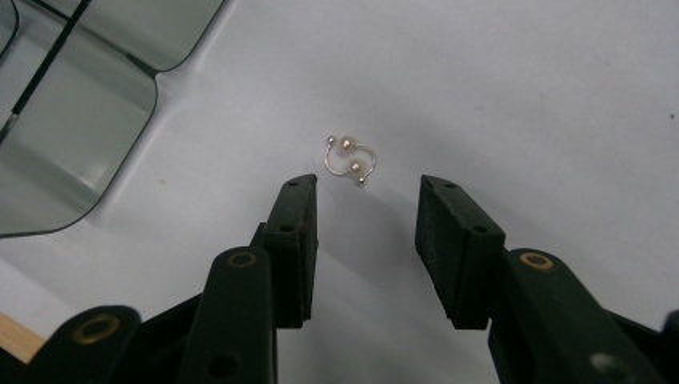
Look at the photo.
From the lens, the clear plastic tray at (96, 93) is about 123 millimetres away.
